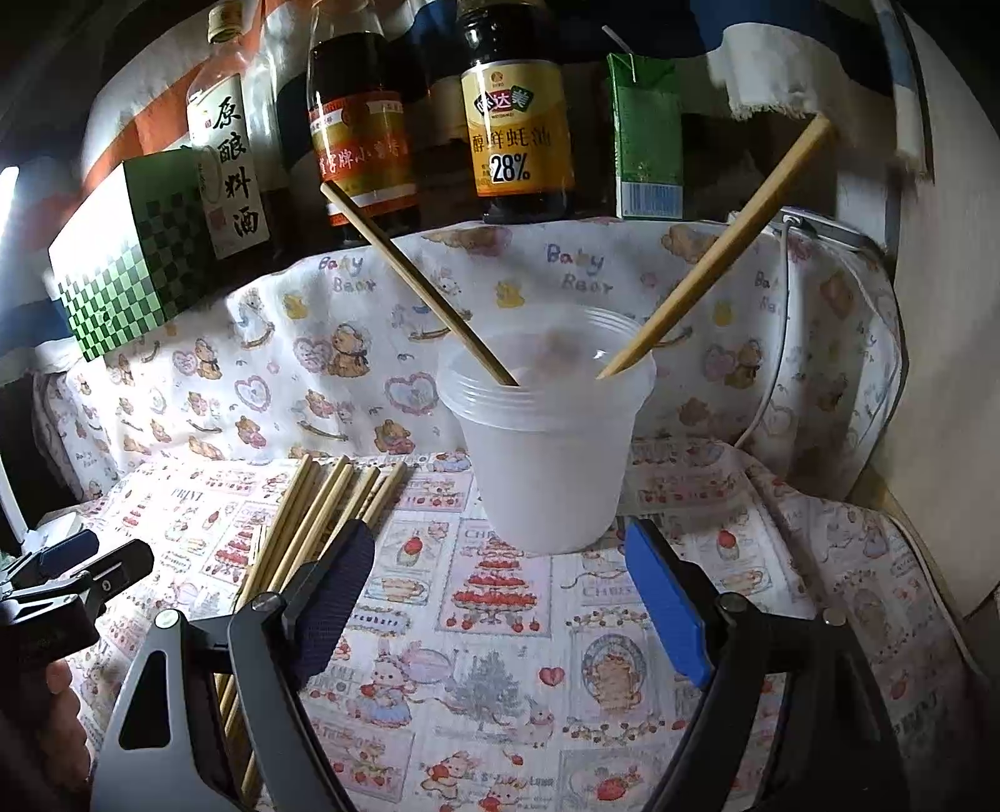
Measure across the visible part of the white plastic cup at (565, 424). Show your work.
Actual span ≈ 13.1 cm
Opposite edges: (519, 308), (606, 528)
Apparent span = sqrt((606 - 519)^2 + (528 - 308)^2) = 237 px
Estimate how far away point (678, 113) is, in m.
0.151
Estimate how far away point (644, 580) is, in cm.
9.5
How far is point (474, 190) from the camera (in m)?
0.227
